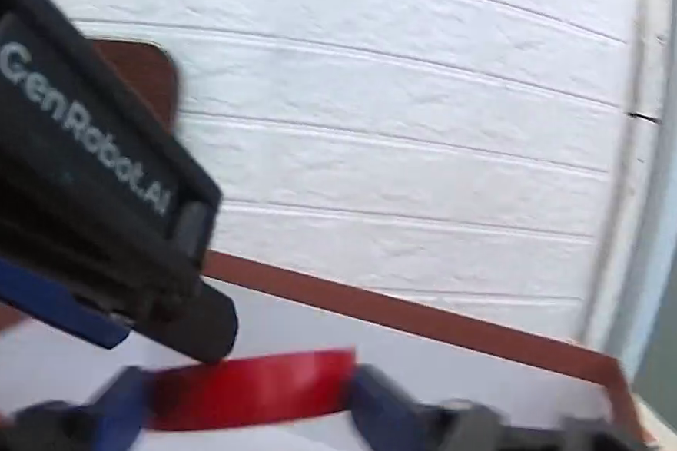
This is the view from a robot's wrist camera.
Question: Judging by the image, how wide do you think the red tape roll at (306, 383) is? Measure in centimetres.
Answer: 1.4 centimetres

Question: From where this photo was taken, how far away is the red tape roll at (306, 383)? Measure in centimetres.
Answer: 11.9 centimetres

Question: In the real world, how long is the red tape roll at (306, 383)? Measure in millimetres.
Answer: 44 millimetres

